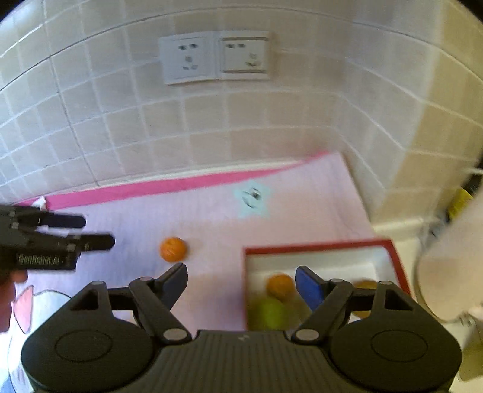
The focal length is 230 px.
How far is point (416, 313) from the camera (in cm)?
5.5
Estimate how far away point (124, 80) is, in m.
0.29
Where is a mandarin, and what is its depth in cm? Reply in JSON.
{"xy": [172, 248], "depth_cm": 32.3}
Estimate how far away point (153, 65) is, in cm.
28.1
